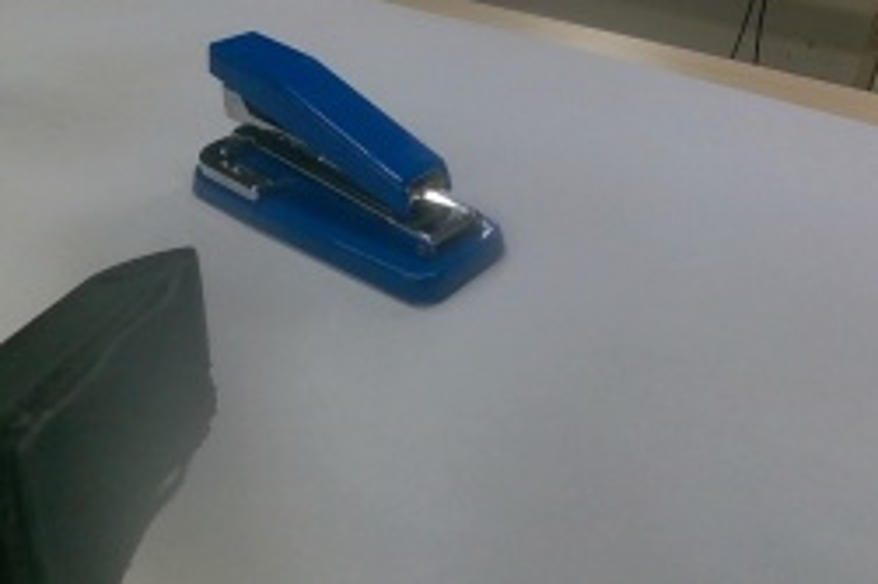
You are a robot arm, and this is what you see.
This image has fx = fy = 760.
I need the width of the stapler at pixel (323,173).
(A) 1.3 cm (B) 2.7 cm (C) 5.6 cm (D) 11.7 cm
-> C
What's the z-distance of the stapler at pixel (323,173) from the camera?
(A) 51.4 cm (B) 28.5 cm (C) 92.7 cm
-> B
